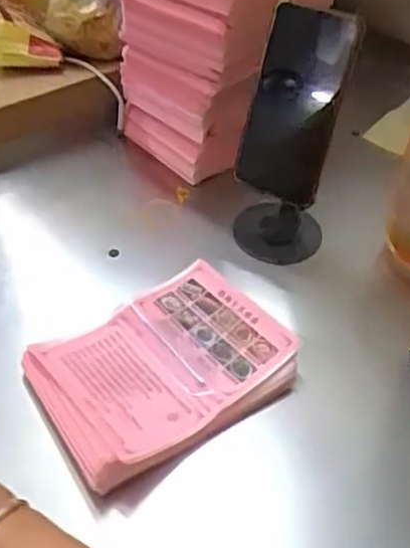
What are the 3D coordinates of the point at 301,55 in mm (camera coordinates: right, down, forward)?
(85, -191, 557)

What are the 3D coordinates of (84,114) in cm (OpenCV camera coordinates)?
(-12.8, -17.1, 69.2)

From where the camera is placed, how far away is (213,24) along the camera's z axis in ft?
1.781

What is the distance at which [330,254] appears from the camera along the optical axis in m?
0.594

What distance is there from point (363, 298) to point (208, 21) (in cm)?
27.3

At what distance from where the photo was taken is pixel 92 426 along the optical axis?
434 millimetres

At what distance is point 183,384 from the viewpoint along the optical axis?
18.80 inches

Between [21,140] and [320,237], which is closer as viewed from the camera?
[320,237]

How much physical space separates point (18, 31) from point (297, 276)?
1.291ft

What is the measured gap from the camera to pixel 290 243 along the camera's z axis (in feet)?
1.981

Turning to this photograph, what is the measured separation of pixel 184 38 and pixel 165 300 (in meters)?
0.233

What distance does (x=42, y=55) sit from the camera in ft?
2.161

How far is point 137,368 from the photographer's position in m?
0.481

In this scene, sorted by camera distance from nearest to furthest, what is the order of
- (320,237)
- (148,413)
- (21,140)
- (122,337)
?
(148,413) → (122,337) → (320,237) → (21,140)

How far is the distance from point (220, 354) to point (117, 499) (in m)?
0.129

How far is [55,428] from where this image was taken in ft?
1.463

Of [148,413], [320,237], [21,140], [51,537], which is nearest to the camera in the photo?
[51,537]

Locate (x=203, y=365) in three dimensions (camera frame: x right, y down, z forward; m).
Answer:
(-0.001, 0.069, 0.491)

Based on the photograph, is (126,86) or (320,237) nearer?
(320,237)

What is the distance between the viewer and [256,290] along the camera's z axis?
0.574 metres

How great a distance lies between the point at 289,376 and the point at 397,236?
17.6 cm

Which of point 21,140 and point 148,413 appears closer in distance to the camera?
point 148,413

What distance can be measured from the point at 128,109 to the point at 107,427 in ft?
1.235
